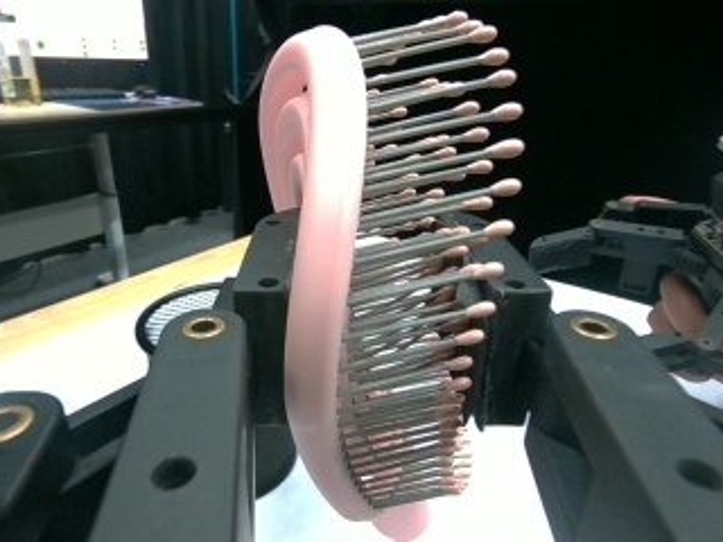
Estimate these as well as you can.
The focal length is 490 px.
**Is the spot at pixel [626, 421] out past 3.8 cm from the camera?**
yep

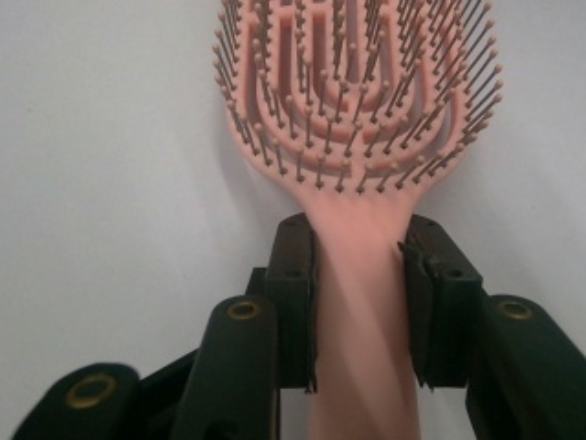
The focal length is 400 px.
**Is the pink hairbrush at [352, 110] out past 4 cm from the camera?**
yep

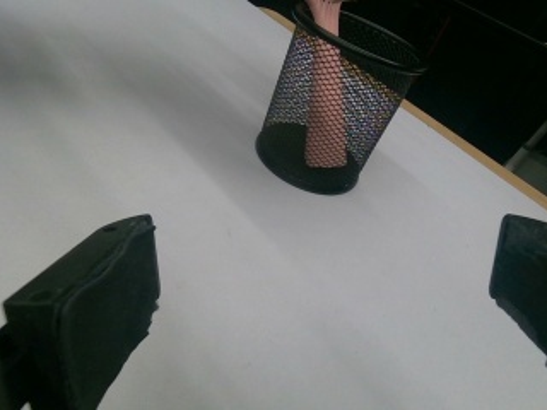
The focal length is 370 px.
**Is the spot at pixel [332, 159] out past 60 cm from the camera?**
nope

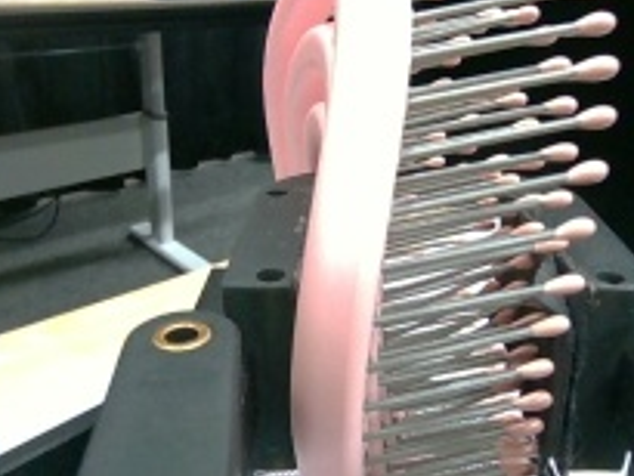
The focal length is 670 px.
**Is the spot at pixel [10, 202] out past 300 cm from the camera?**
nope

